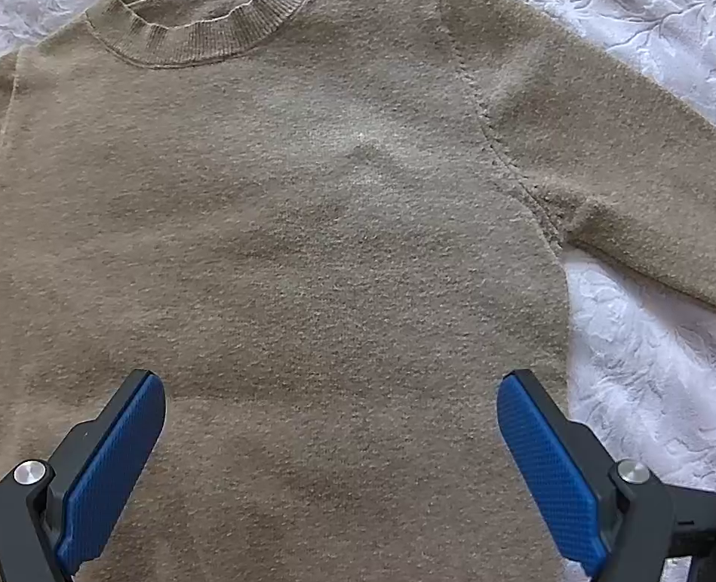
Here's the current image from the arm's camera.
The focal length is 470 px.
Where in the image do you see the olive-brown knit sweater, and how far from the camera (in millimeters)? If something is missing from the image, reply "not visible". (281, 250), 244 mm
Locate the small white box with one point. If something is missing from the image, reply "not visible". not visible
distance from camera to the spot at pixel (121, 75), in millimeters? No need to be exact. 259 mm.
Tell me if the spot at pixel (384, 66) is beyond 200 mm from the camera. Yes.
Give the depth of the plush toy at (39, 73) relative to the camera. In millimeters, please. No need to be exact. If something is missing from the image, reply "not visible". not visible
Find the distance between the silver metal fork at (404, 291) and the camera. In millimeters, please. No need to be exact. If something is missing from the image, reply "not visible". not visible
